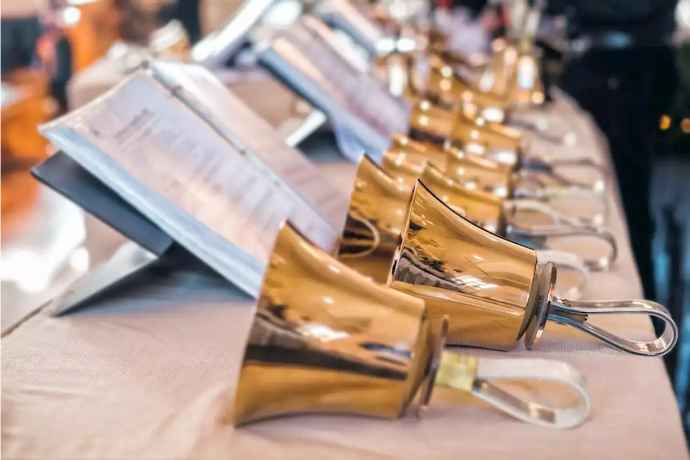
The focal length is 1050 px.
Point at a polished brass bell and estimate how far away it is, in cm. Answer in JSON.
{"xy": [366, 350], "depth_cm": 70.3}
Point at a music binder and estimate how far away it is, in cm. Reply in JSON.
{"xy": [155, 222], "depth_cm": 91.2}
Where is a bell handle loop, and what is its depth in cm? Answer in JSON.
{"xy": [616, 307], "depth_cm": 76.1}
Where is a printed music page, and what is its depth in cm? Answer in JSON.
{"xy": [184, 178], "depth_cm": 93.0}
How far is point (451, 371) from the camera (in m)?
0.70
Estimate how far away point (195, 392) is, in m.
0.78
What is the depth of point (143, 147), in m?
0.92
